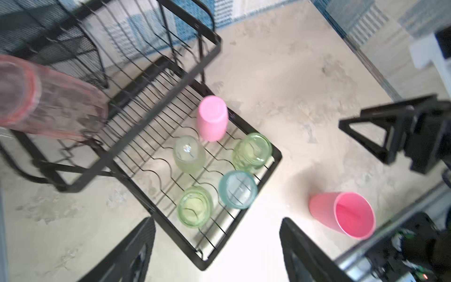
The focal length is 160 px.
fingertip-to-solid pink cup located at (211, 118) lateral offset (centimeters; positive means right): -0.6
fingertips → the pale yellow-green cup located at (189, 154) (centimeters): 22.2
claw tip to the teal cup located at (238, 189) distance (centimeters): 19.2
the solid pink cup located at (211, 118) distance along gripper axis (centimeters): 24.3
